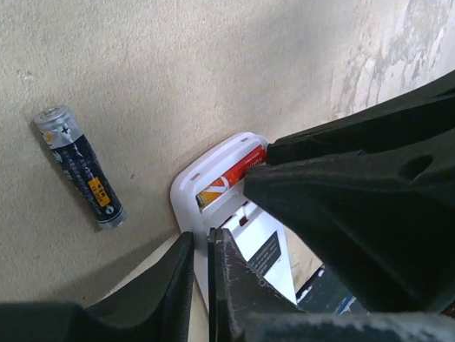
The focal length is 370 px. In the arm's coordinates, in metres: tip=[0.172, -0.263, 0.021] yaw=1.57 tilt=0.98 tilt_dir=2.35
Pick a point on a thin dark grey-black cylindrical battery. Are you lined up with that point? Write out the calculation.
Thin dark grey-black cylindrical battery: at (65, 139)
Where the gripper would land if it went straight down: (180, 225)
Gap right in the picture: about -0.052 m
Gap up in the picture: about 0.042 m
Picture right, in the arm's axes = (cos(yaw), sin(yaw)) = (cos(1.57), sin(1.57)) = (0.001, 1.000)
Picture up, in the arm's axes = (-sin(yaw), cos(yaw)) = (-1.000, 0.001)
Move = gap right * picture right + gap up * picture up = -0.052 * (0.001, 1.000) + 0.042 * (-1.000, 0.001) = (-0.042, -0.052) m
New position = tip + move = (0.172, -0.263) + (-0.042, -0.052) = (0.130, -0.315) m
Distance to move = sqrt((-0.042)^2 + (-0.052)^2) = 0.067 m
Lined up (within 0.02 m)? 0.067 >= 0.02, so no
